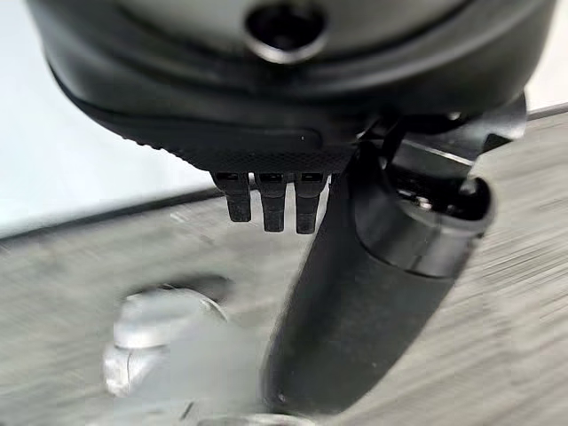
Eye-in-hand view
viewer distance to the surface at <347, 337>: 7.7 centimeters.
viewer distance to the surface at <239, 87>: 4.8 centimeters.
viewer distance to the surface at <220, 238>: 59.5 centimeters.
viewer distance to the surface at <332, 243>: 7.1 centimeters.
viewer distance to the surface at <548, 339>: 70.6 centimeters.
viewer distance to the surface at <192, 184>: 58.8 centimeters.
